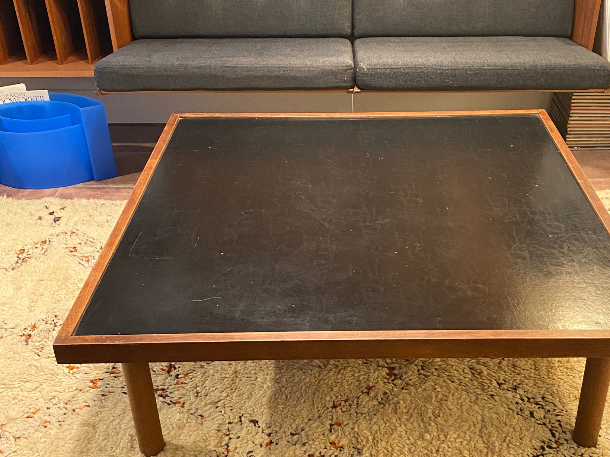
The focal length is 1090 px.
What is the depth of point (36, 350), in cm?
250.6
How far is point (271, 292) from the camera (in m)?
2.173
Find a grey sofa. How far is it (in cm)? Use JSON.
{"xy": [313, 0], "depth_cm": 333.5}
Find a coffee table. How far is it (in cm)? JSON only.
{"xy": [362, 253], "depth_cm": 226.8}
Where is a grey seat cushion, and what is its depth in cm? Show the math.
Pixel: (226, 65)
Endpoints: (95, 69), (351, 61)
Size in the image = sqrt((351 - 95)^2 + (69 - 61)^2) = 256 px
Physical size ≈ 72.8 cm
Distance from the camera = focal length * physical size / size in the image = 1090 * 72.8 / 256 = 310.0 cm
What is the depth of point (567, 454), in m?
2.266
